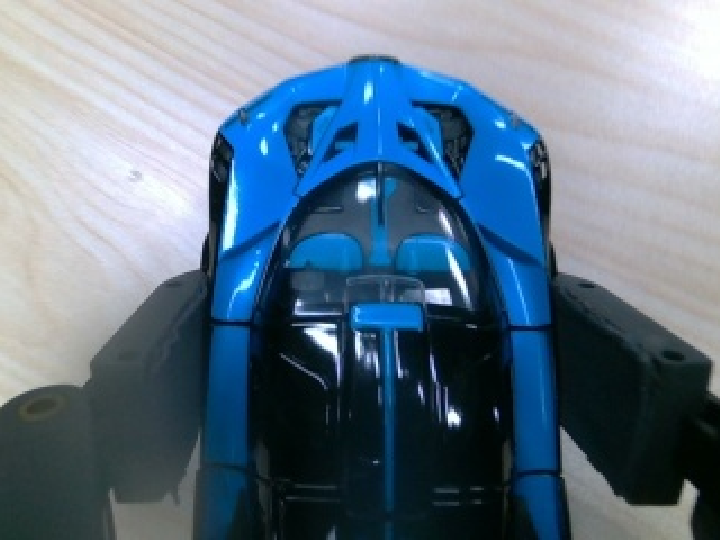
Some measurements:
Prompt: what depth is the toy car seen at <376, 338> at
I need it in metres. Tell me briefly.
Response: About 0.073 meters from the camera.

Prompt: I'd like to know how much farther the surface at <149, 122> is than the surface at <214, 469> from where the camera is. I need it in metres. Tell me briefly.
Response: That's about 0.061 meters.

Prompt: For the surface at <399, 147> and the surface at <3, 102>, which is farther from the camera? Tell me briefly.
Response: The farther one is the surface at <3, 102>.

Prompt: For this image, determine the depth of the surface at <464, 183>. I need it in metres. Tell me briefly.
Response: 0.082 meters.

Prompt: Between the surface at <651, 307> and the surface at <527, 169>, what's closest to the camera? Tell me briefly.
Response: Closer: the surface at <527, 169>

